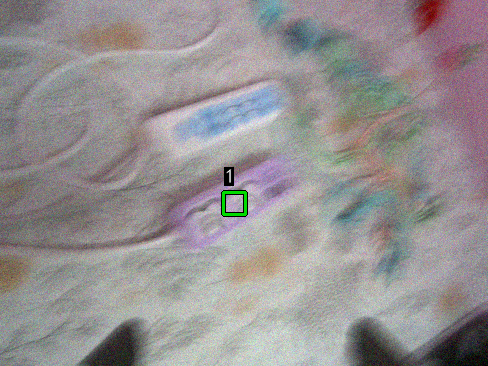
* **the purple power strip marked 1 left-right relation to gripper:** left
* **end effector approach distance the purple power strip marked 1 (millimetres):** 192
